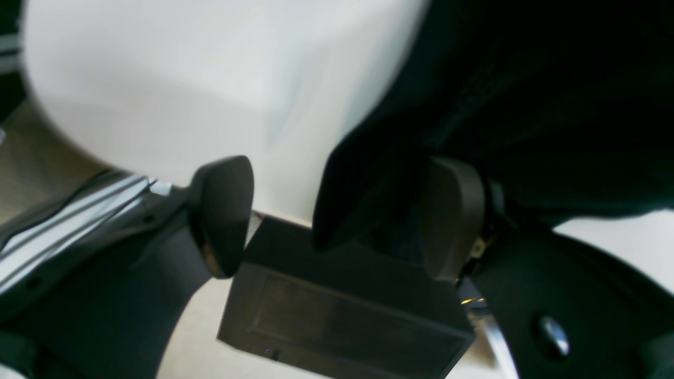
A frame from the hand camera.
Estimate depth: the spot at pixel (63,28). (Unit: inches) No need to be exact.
5 inches
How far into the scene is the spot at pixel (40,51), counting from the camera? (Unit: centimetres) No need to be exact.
12 centimetres
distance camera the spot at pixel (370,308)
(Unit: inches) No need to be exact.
20 inches
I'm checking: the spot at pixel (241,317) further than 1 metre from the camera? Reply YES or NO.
NO
